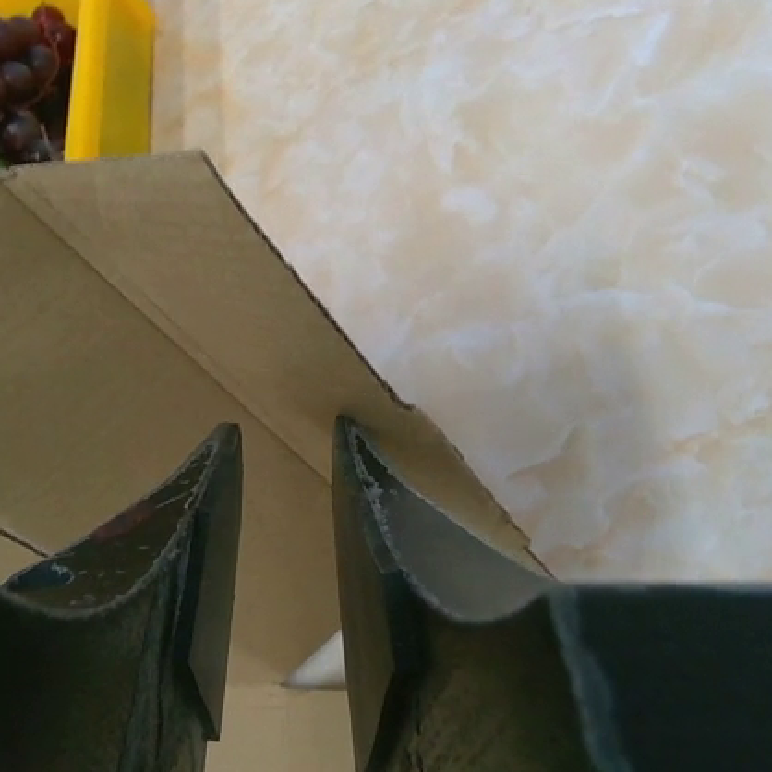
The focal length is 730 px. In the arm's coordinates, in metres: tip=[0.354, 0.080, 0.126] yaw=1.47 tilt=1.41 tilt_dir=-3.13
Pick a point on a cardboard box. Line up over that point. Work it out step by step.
Cardboard box: at (98, 311)
Going straight down, the gripper lands at: (482, 543)
Gap right in the picture ≈ -0.026 m
Gap up in the picture ≈ 0.023 m
Picture right, in the arm's axes = (cos(yaw), sin(yaw)) = (cos(1.47), sin(1.47)) = (0.101, 0.995)
Picture up, in the arm's axes = (-sin(yaw), cos(yaw)) = (-0.995, 0.101)
Move = gap right · picture right + gap up · picture up = -0.026 · (0.101, 0.995) + 0.023 · (-0.995, 0.101) = (-0.026, -0.024) m
New position = tip + move = (0.354, 0.080) + (-0.026, -0.024) = (0.328, 0.056) m
Distance to move = √((-0.026)² + (-0.024)²) = 0.035 m
Lined up before the move (within 0.02 m)? 0.035 ≥ 0.02, so no
